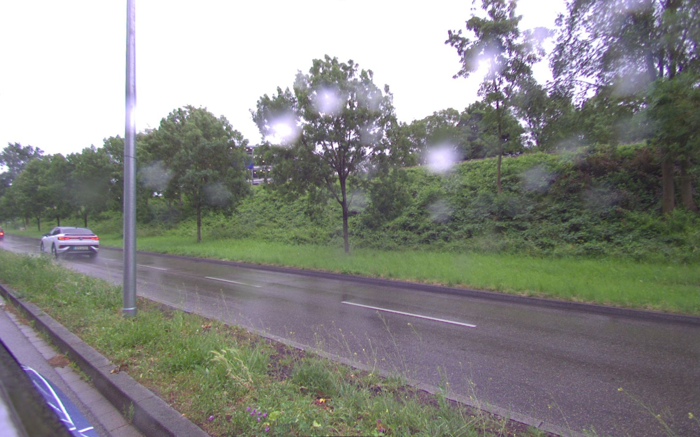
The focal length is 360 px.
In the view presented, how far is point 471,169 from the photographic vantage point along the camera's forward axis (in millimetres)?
24989

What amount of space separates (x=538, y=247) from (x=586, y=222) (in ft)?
7.81

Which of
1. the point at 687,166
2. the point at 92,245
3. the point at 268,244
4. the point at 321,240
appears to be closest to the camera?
the point at 687,166

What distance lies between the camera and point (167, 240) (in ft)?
105

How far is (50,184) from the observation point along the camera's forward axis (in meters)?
45.4

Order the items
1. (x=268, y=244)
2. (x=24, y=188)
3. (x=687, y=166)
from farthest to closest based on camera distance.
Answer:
(x=24, y=188)
(x=268, y=244)
(x=687, y=166)

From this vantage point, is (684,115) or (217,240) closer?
(684,115)

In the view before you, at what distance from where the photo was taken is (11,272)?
854 cm

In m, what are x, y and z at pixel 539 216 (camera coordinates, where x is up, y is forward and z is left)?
(0.04, 17.20, -9.22)

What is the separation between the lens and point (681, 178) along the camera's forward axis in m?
14.9

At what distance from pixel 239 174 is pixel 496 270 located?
21847 mm

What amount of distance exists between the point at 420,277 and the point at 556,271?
158 inches

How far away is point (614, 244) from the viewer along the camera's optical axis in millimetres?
13406

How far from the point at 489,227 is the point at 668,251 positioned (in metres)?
6.71

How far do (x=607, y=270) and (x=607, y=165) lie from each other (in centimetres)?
1037

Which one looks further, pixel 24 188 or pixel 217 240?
pixel 24 188

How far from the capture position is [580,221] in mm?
15080

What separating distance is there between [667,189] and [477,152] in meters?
34.3

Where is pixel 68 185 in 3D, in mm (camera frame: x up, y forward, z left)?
(3873, 45224, 34324)

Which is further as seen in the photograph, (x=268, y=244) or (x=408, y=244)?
(x=268, y=244)

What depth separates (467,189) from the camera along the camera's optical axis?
22873 mm

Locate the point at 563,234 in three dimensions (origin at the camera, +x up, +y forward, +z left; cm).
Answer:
(-68, 1497, -902)

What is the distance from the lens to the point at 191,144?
2469 centimetres
